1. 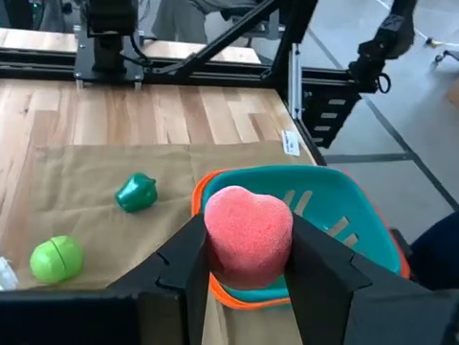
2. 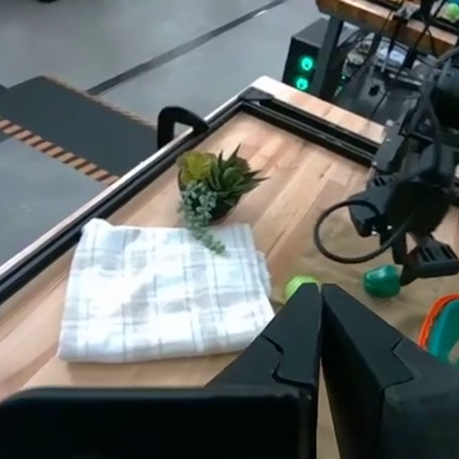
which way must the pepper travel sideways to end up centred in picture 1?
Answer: Right
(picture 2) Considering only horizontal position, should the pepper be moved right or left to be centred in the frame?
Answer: Left
